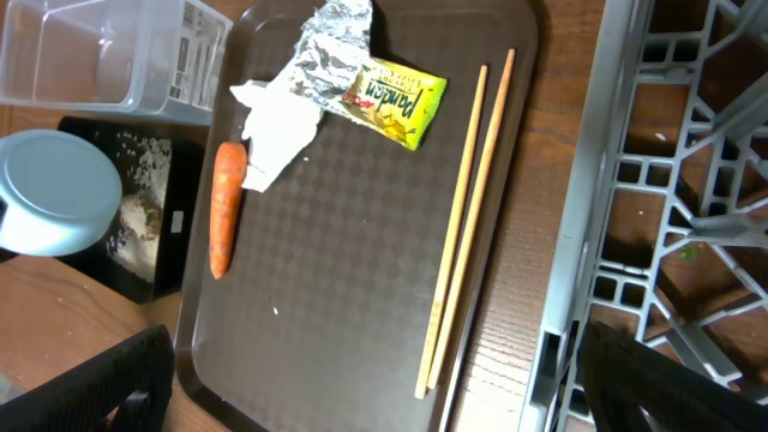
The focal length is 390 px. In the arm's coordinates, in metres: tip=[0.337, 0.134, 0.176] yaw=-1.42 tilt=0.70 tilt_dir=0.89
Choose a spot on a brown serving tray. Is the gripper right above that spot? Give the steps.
Brown serving tray: at (300, 335)
Where the gripper would land: (522, 285)
Offset right in the picture: about -0.187 m
Offset up in the picture: about -0.053 m
Picture right, in the arm's axes = (cos(yaw), sin(yaw)) = (cos(-1.42), sin(-1.42)) = (0.150, -0.989)
Picture up, in the arm's axes = (-sin(yaw), cos(yaw)) = (0.989, 0.150)
Move = offset right * picture right + offset up * picture up = -0.187 * (0.150, -0.989) + (-0.053) * (0.989, 0.150) = (-0.080, 0.177) m
Target = tip + move = (0.337, 0.134) + (-0.080, 0.177) = (0.257, 0.311) m
Distance to move = sqrt((-0.080)^2 + 0.177^2) = 0.194 m
Lined up (within 0.02 m)? 0.194 >= 0.02, so no
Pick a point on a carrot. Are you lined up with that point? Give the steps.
Carrot: at (231, 167)
Where the gripper would land: (522, 285)
Offset right in the picture: about -0.254 m
Offset up in the picture: about 0.098 m
Picture right, in the arm's axes = (cos(yaw), sin(yaw)) = (cos(-1.42), sin(-1.42)) = (0.150, -0.989)
Picture up, in the arm's axes = (-sin(yaw), cos(yaw)) = (0.989, 0.150)
Move = offset right * picture right + offset up * picture up = -0.254 * (0.150, -0.989) + 0.098 * (0.989, 0.150) = (0.059, 0.266) m
Target = tip + move = (0.337, 0.134) + (0.059, 0.266) = (0.396, 0.400) m
Distance to move = sqrt(0.059^2 + 0.266^2) = 0.272 m
Lined up (within 0.02 m)? 0.272 >= 0.02, so no
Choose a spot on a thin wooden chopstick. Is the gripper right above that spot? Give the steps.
Thin wooden chopstick: at (457, 281)
Where the gripper would land: (522, 285)
Offset right in the picture: about -0.041 m
Offset up in the picture: about 0.001 m
Picture right, in the arm's axes = (cos(yaw), sin(yaw)) = (cos(-1.42), sin(-1.42)) = (0.150, -0.989)
Picture up, in the arm's axes = (-sin(yaw), cos(yaw)) = (0.989, 0.150)
Move = offset right * picture right + offset up * picture up = -0.041 * (0.150, -0.989) + 0.001 * (0.989, 0.150) = (-0.005, 0.041) m
Target = tip + move = (0.337, 0.134) + (-0.005, 0.041) = (0.332, 0.175) m
Distance to move = sqrt((-0.005)^2 + 0.041^2) = 0.041 m
Lined up (within 0.02 m)? 0.041 >= 0.02, so no
